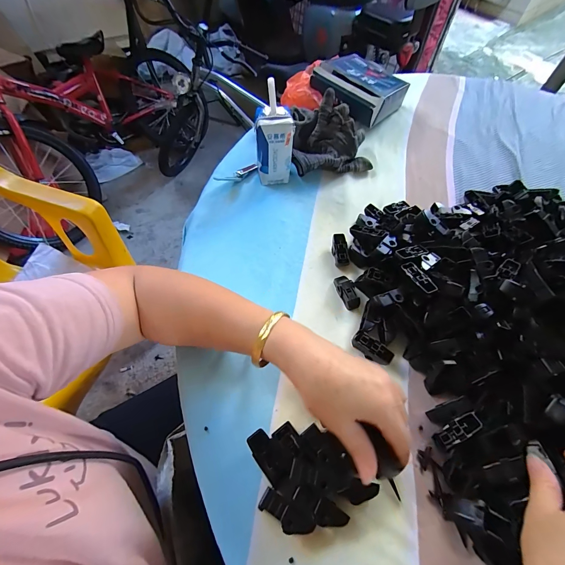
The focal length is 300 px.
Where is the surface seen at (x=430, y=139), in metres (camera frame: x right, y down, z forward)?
(0.289, -0.279, 0.592)

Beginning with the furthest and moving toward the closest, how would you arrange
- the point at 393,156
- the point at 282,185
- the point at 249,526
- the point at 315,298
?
the point at 393,156, the point at 282,185, the point at 315,298, the point at 249,526

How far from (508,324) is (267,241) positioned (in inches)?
11.74

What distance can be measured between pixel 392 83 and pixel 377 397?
616 millimetres

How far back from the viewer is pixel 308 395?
23.9 centimetres

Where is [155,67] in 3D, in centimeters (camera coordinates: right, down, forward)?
(-85.8, -144.6, 204.5)

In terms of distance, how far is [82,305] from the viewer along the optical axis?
253 mm

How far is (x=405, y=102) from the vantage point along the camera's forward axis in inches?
25.52

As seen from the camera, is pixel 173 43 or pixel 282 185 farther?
pixel 173 43

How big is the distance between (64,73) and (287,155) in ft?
8.21

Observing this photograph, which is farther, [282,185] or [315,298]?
[282,185]

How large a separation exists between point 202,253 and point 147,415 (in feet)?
1.06

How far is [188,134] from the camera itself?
1.60 metres

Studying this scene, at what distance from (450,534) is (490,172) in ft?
1.82

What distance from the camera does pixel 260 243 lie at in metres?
0.42

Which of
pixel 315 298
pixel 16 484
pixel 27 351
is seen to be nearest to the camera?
pixel 16 484

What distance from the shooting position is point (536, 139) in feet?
2.11

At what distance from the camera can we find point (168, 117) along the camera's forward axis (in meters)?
1.77

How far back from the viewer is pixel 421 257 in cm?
36.8

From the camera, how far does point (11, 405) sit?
199 millimetres

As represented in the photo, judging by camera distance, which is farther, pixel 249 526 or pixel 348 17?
pixel 348 17

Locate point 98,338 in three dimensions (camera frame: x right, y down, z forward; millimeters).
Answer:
(-153, 47, 252)

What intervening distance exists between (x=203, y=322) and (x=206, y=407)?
92 mm
